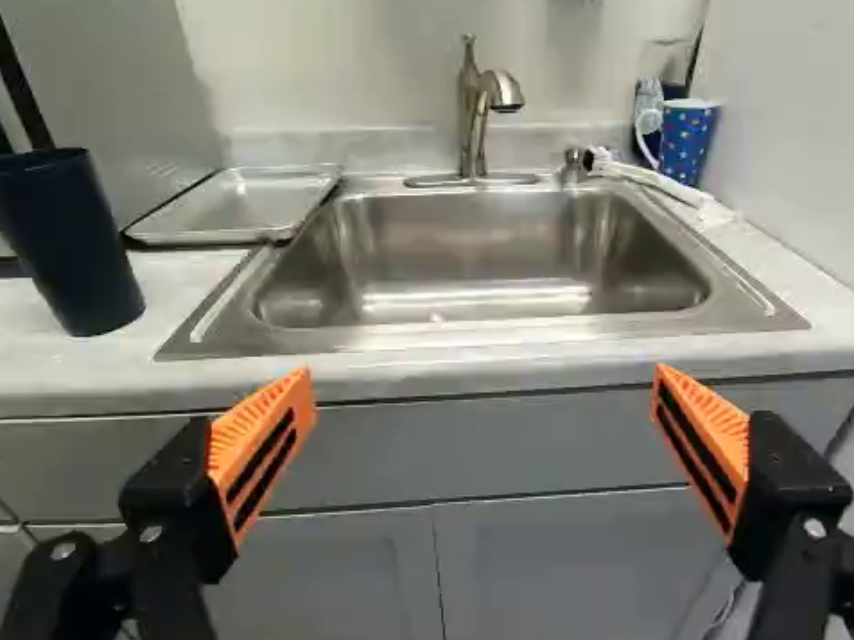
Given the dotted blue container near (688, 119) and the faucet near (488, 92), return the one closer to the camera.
The faucet is nearer the lens.
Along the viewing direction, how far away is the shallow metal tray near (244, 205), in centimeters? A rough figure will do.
The camera is 73 cm from the shallow metal tray near (244, 205).
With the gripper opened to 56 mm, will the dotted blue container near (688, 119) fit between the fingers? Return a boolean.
False
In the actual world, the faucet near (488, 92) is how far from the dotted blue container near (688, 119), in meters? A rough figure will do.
Around 0.37 m.
